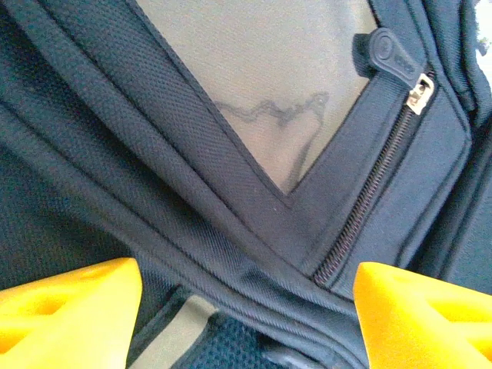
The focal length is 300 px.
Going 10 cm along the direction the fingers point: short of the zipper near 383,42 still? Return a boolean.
False

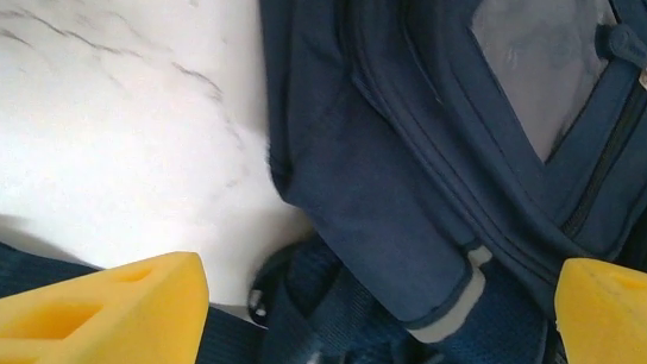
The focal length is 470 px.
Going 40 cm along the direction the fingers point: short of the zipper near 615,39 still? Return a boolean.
False

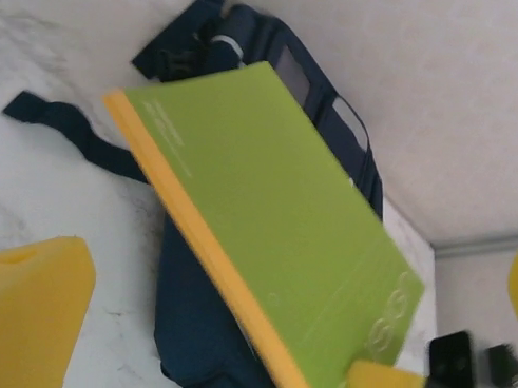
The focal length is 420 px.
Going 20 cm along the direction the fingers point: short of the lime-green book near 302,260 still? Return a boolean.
False

